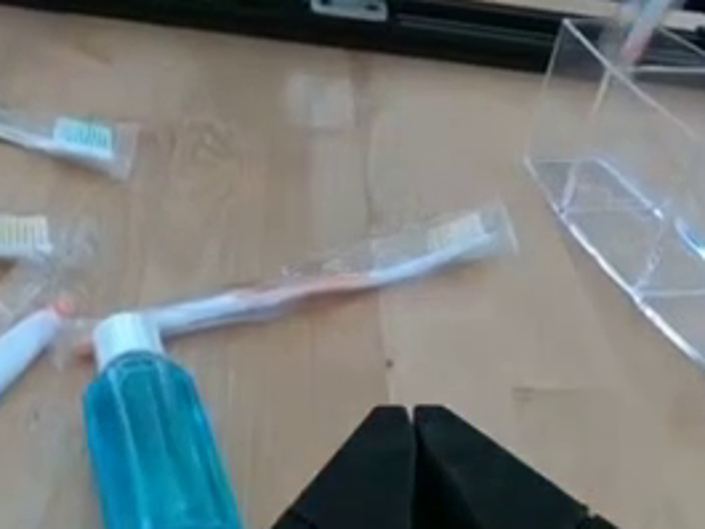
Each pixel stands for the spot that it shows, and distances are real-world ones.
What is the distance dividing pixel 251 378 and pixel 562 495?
0.749ft

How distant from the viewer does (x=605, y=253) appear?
404 mm

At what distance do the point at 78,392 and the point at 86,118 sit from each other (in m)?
0.19

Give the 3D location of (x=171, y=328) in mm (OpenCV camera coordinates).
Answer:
(-65, 23, 308)

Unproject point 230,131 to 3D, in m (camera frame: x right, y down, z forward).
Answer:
(-0.063, -0.068, 0.444)

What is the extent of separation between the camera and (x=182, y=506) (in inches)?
8.88

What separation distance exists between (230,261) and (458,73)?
263 mm

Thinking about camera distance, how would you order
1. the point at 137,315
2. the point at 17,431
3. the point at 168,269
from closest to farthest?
the point at 17,431 < the point at 137,315 < the point at 168,269

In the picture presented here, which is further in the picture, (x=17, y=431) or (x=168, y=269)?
(x=168, y=269)

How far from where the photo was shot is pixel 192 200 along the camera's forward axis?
38.6 centimetres

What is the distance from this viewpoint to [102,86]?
0.46 m

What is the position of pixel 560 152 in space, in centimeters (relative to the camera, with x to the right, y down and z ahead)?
(11.3, -6.1, 47.9)

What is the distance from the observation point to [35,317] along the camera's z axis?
297 millimetres

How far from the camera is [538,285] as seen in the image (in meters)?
0.38

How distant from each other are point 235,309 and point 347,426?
66mm

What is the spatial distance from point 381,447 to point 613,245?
13.52 inches

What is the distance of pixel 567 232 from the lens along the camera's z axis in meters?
0.41

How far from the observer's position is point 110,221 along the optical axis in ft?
1.19

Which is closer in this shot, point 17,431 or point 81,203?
point 17,431

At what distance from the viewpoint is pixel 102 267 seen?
336mm

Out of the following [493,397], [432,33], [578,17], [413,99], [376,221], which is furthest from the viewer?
[578,17]

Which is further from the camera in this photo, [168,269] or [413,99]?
[413,99]
